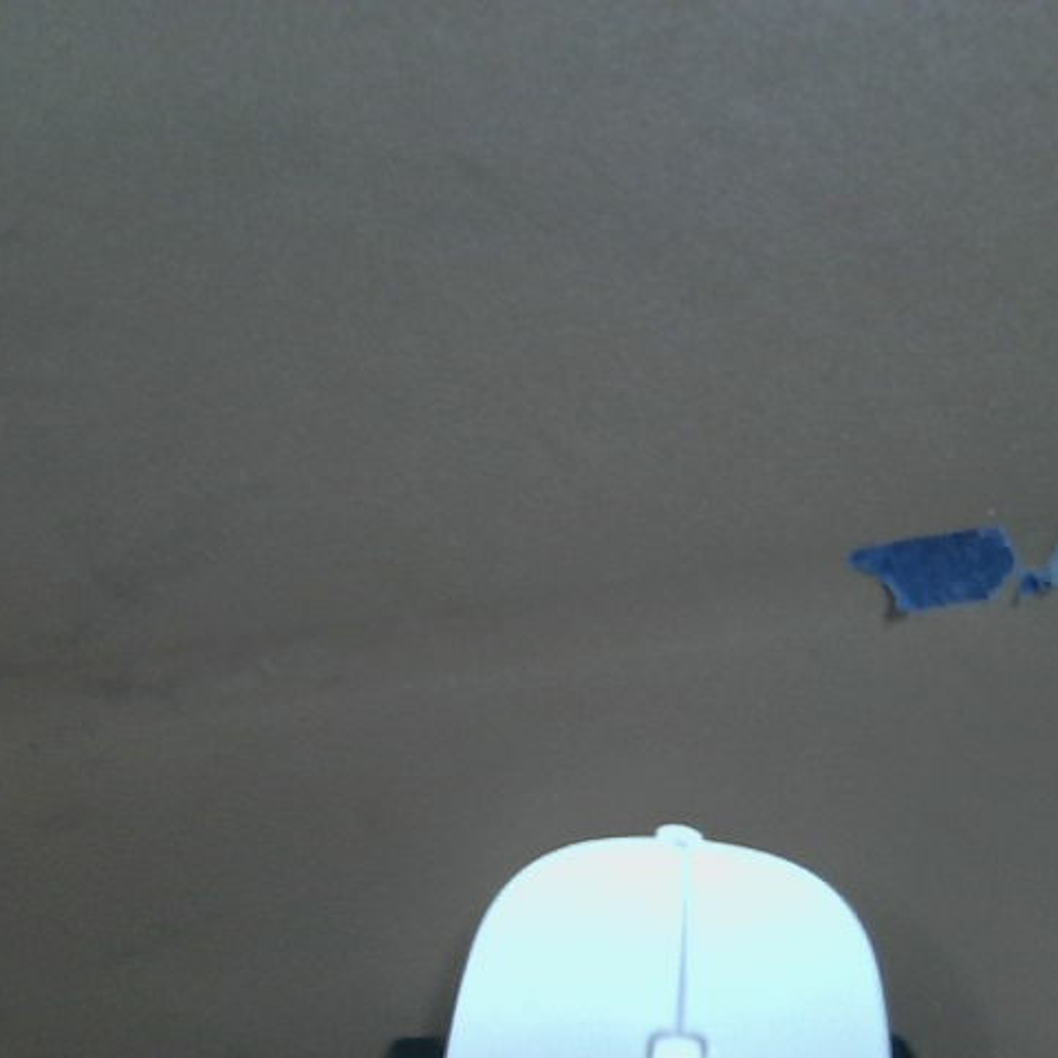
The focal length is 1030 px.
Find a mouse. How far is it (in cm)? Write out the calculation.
Pixel: (671, 942)
Edge pixels: (474, 941), (869, 941)
Apparent span = 869 - 474 = 395 px
Physical span: about 5.0 cm
Distance from the camera = focal length * physical span / apparent span = 1030 * 5.0 / 395 = 13.0 cm
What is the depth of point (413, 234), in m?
0.138
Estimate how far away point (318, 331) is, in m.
0.139
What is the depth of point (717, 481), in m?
0.141
